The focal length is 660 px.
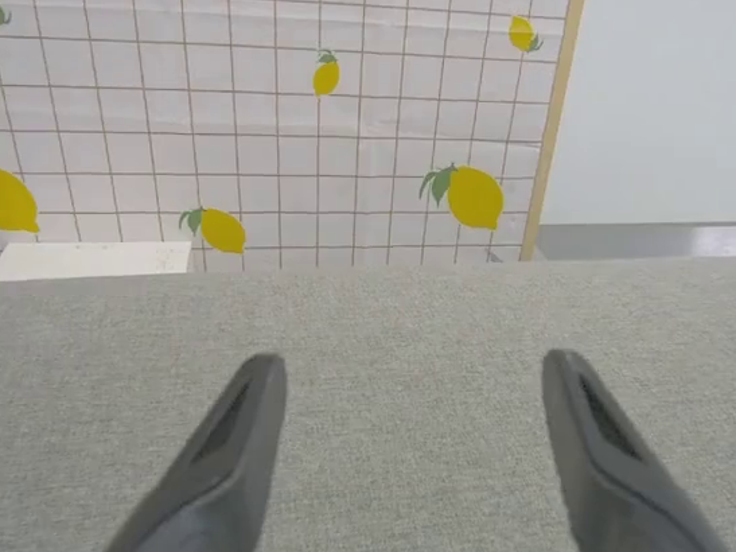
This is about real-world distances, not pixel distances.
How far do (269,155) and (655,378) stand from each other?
0.64 metres

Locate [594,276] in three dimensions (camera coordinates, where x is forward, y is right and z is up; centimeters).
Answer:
(38.4, 13.1, 0.0)

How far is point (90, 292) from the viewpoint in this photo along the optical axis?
1.118ft

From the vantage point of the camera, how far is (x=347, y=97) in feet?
2.69

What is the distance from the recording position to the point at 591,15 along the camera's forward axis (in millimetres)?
975

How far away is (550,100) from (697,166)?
428 mm

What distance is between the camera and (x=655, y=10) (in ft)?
3.25

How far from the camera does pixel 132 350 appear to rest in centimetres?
29.5

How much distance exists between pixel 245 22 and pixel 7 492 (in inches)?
25.53

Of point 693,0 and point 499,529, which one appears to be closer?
point 499,529

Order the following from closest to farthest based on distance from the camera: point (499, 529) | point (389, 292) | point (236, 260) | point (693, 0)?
point (499, 529), point (389, 292), point (236, 260), point (693, 0)

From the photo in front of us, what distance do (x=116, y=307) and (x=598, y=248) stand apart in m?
1.02

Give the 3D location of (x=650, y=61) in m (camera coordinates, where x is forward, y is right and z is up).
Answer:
(1.027, 0.432, 0.329)

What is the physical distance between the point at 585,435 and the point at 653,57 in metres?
1.07

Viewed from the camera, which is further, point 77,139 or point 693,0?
point 693,0

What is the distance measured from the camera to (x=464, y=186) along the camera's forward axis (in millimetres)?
902

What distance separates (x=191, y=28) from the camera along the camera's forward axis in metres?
0.76

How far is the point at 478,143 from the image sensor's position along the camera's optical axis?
87.6 centimetres

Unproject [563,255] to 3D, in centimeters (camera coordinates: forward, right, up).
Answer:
(120.3, 35.3, 3.8)

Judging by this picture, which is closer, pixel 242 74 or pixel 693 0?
pixel 242 74

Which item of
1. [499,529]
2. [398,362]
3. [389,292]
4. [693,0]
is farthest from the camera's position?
[693,0]

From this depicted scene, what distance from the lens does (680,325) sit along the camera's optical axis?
331mm

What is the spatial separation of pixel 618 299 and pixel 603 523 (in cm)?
28.2
